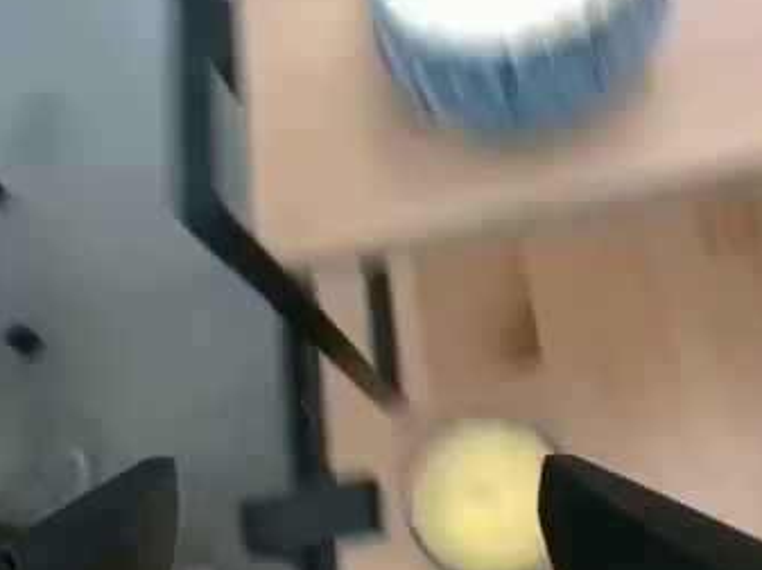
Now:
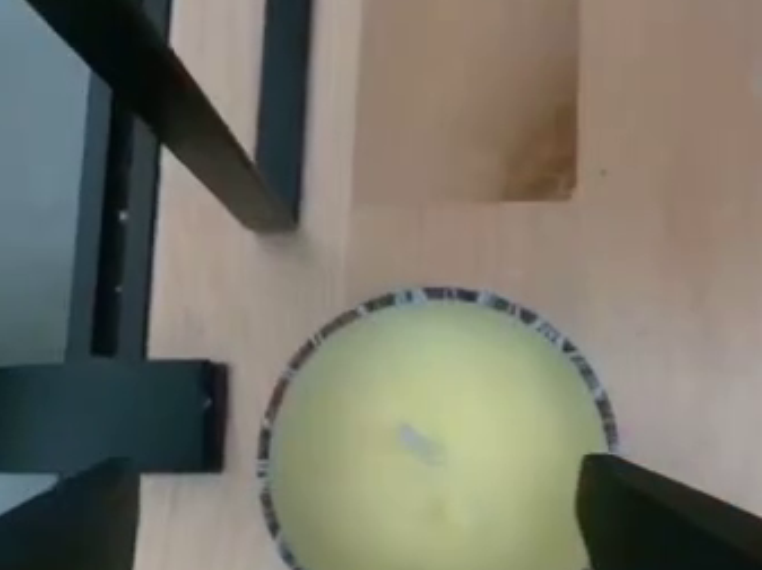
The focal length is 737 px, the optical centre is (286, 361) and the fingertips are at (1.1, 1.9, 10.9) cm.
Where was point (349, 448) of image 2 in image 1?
[448, 503]
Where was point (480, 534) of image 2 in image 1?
[518, 532]
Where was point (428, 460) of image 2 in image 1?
[489, 500]
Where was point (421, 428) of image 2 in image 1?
[480, 488]
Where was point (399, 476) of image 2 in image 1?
[476, 510]
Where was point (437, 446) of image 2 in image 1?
[489, 495]
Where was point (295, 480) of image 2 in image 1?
[426, 520]
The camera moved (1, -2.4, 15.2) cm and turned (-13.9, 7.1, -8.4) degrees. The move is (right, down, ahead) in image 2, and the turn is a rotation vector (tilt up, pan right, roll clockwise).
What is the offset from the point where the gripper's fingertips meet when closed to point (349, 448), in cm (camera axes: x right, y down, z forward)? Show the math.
Match in image 1: (448, 503)
Lens distortion: small
With the camera's turn undone = (448, 503) rotated by (13.9, -7.1, 8.4) degrees = (343, 337)
Shift in y = 337 - 448 = -111 px
Pixels from centre = 337 - 361 = -24 px
Depth = (focal length · move down - pixels from centre · move ahead) / shift = (737 · (-2.4) - (-24) · 15.2) / (-111) = (-1768.8 - (-364.8)) / (-111) = -1404 / (-111) = 12.6 cm
Right of the camera = (x - centre x) · depth / focal length = (349 - 286) · 12.6 / 737 = 1.1 cm
Down from the camera = (y - centre y) · depth / focal length = (448 - 361) · 12.6 / 737 = 1.5 cm
Offset = (right, down, depth) - fingertips = (1.1, 1.5, 12.6) - (1.1, 1.9, 10.9) = (0.0, -0.4, 1.7) cm
Between the fingers? no
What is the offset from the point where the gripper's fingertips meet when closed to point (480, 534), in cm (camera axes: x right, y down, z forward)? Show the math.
Match in image 1: (518, 532)
Lens distortion: small
With the camera's turn undone = (518, 532) rotated by (13.9, -7.1, 8.4) degrees = (403, 372)
Shift in y = 372 - 534 = -162 px
Pixels from centre = 372 - 361 = 11 px
Depth = (focal length · move down - pixels from centre · move ahead) / shift = (737 · (-2.4) - 11 · 15.2) / (-162) = (-1768.8 - 167.2) / (-162) = -1936 / (-162) = 12.0 cm
Right of the camera = (x - centre x) · depth / focal length = (480 - 286) · 12.0 / 737 = 3.2 cm
Down from the camera = (y - centre y) · depth / focal length = (534 - 361) · 12.0 / 737 = 2.8 cm
Offset = (right, down, depth) - fingertips = (3.2, 2.8, 12.0) - (1.1, 1.9, 10.9) = (2.1, 0.9, 1.1) cm
Between the fingers? maybe
